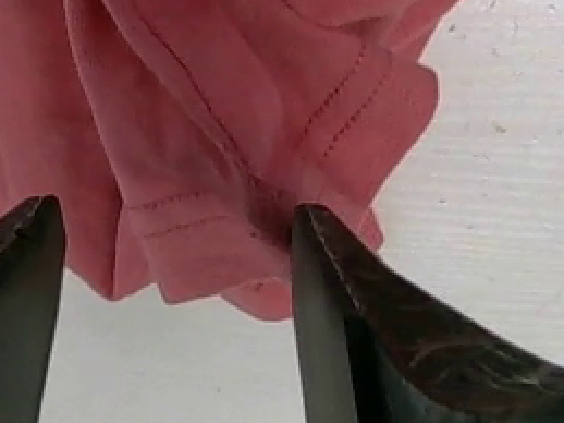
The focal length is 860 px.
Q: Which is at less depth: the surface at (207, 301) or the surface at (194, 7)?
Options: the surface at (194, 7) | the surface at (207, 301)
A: the surface at (194, 7)
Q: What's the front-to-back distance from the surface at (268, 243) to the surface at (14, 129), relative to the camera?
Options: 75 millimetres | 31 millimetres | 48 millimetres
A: 48 millimetres
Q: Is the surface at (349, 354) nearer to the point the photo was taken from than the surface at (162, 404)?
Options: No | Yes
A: Yes
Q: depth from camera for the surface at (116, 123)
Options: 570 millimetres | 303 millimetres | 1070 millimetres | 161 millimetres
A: 161 millimetres
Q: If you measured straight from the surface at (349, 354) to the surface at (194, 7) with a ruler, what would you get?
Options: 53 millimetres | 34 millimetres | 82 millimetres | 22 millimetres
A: 82 millimetres
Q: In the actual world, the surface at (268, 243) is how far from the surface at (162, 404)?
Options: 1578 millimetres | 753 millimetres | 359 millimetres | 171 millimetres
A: 171 millimetres
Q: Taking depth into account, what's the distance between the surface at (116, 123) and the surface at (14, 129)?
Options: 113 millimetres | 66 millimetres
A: 66 millimetres
